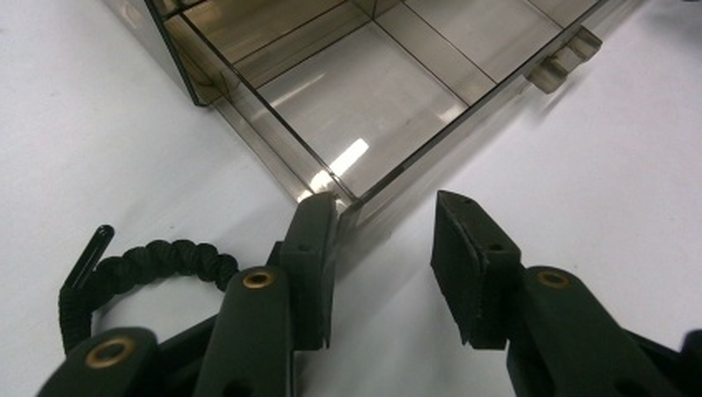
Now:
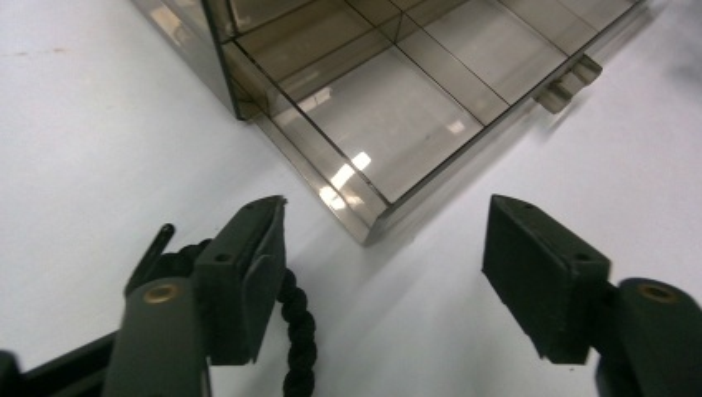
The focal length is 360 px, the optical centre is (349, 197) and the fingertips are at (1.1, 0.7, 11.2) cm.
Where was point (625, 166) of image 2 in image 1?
[625, 150]
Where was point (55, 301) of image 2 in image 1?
out of view
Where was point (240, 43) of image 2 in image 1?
[189, 17]
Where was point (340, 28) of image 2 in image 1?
[311, 3]
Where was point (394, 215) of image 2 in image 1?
[365, 210]
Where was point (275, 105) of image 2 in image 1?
[237, 89]
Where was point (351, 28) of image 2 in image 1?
[323, 2]
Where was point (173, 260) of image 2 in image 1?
[116, 264]
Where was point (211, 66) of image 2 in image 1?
[160, 46]
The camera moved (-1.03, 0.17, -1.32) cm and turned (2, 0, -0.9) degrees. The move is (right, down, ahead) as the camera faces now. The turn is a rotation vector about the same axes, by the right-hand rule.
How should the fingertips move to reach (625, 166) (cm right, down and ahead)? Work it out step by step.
Match in image 1: (625, 150)
Lens distortion: small
With the camera's turn undone = (625, 150) rotated by (-2, 0, 0.9) degrees = (625, 167)
Parallax in y = 167 − 166 = 1 px, too small to triangulate
Estimated depth ≈ 15.8 cm
Right of the camera ≈ 12.3 cm
Down from the camera ≈ -1.4 cm
Offset = (right, down, depth) − fingertips = (12.3, -1.4, 15.8) − (1.1, 0.7, 11.2) = (11.2, -2.1, 4.6) cm
Between the fingers? no
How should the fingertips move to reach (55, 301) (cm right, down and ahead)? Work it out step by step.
Match in image 1: out of view, so can't triangulate
Estimated depth ≈ 11.5 cm
Right of the camera = (x − centre x) × depth ÷ focal length = (55 − 349) × 11.5 ÷ 360 = -9.4 cm
Down from the camera = (y − centre y) × depth ÷ focal length = (301 − 197) × 11.5 ÷ 360 = 3.3 cm
Offset = (right, down, depth) − fingertips = (-9.4, 3.3, 11.5) − (1.1, 0.7, 11.2) = (-10.5, 2.6, 0.3) cm
Between the fingers? no
